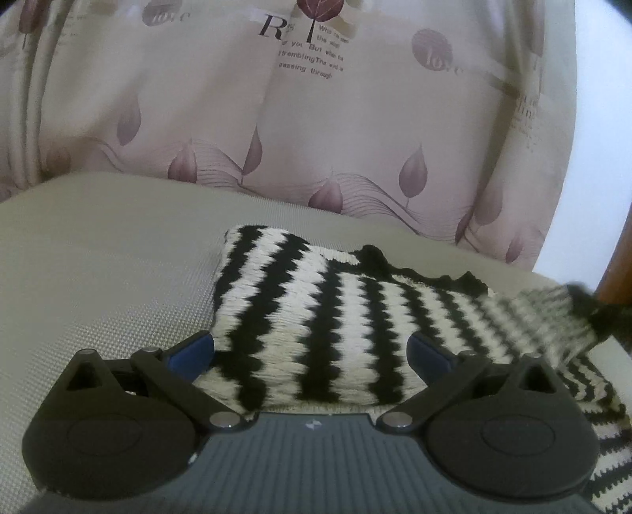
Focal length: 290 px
[INFO] the point at x=467, y=81 camera distance: 377 millimeters.
[INFO] the point at x=149, y=291 depth (from camera): 203 millimeters.
[INFO] the point at x=75, y=264 camera depth: 200 millimeters.
[INFO] distance from camera to the point at x=67, y=282: 177 millimeters.
[INFO] the point at x=179, y=107 range from camera: 397 millimeters.
[INFO] the point at x=400, y=412 depth value: 63 millimeters.
[INFO] estimated depth of the point at x=73, y=302: 163 millimeters.
[INFO] the point at x=67, y=282 to the point at x=179, y=107 straight line: 347 millimeters.
